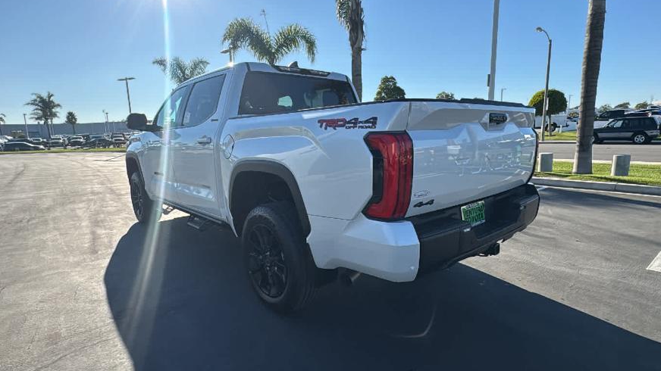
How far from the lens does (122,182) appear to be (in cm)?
1126

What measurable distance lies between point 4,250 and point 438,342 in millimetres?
5331

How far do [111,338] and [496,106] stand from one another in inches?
128

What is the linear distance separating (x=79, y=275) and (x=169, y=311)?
153 centimetres

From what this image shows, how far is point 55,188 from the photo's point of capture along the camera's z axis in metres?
10.5

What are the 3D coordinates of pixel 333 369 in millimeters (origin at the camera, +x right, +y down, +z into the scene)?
(16, 1146, 2334)

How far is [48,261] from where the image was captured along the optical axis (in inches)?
171

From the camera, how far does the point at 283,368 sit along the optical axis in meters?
2.35

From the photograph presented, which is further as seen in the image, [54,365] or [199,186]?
[199,186]

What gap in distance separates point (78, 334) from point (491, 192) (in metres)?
3.26

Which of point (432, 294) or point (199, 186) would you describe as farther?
point (199, 186)

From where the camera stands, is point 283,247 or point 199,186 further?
point 199,186

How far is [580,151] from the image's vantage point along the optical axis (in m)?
9.27

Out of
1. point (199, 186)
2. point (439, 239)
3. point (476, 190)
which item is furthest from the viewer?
point (199, 186)

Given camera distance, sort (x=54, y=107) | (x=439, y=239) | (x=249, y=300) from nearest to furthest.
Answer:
(x=439, y=239)
(x=249, y=300)
(x=54, y=107)

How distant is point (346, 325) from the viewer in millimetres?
2846

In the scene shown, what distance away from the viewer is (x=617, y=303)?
3113mm

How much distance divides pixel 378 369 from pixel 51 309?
2.79m

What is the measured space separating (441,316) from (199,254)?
288 centimetres

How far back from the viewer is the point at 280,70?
3.99m

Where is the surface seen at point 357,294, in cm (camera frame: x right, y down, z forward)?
(24, 97, 336)

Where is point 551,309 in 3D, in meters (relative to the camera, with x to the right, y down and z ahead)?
(1.77, 0.99, 3.04)

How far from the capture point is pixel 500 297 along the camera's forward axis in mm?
3268
